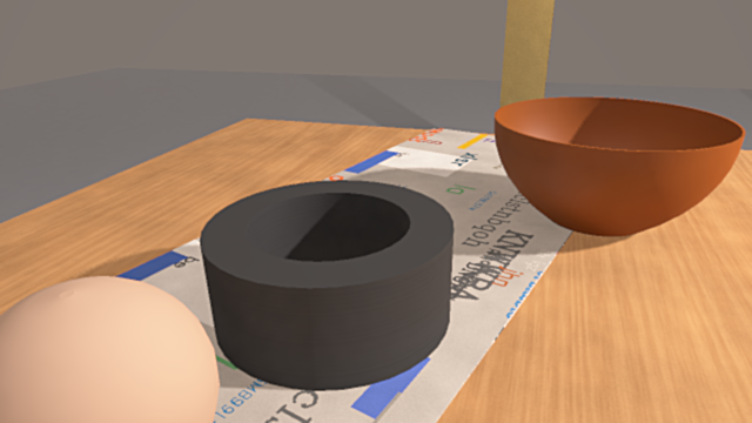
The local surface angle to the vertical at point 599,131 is 19°.
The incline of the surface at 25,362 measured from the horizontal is 37°.
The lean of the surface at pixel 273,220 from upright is 0°.
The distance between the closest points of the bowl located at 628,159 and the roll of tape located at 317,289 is 0.074 m.
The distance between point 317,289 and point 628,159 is 0.181 m.
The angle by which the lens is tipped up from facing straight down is 67°.
